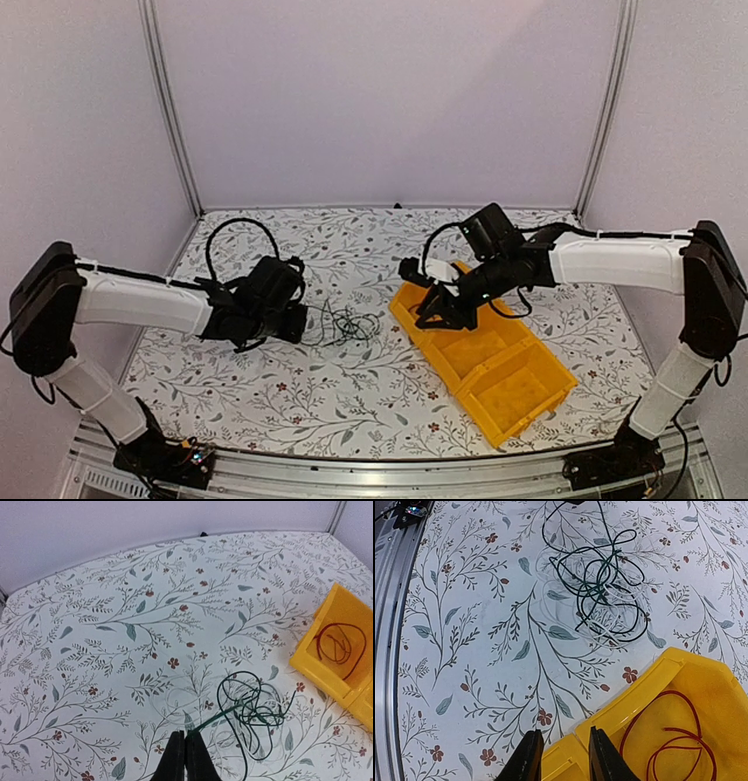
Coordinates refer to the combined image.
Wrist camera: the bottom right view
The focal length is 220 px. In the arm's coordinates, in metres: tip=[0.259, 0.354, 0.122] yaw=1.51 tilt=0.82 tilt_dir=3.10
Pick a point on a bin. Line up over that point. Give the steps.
Bin: at (715, 686)
Going straight down, the gripper lands at: (567, 723)
Error right in the picture ~ 0.126 m
Error up in the picture ~ 0.019 m
Picture right, in the arm's axes = (cos(yaw), sin(yaw)) = (cos(1.51), sin(1.51)) = (0.061, 0.998)
Picture up, in the arm's axes = (-sin(yaw), cos(yaw)) = (-0.998, 0.061)
Move = error right * picture right + error up * picture up = 0.126 * (0.061, 0.998) + 0.019 * (-0.998, 0.061) = (-0.011, 0.127) m
New position = tip + move = (0.259, 0.354) + (-0.011, 0.127) = (0.248, 0.481) m
Distance to move = sqrt((-0.011)**2 + 0.127**2) = 0.127 m
Lined up before the move (within 0.02 m)? 0.127 >= 0.02, so no
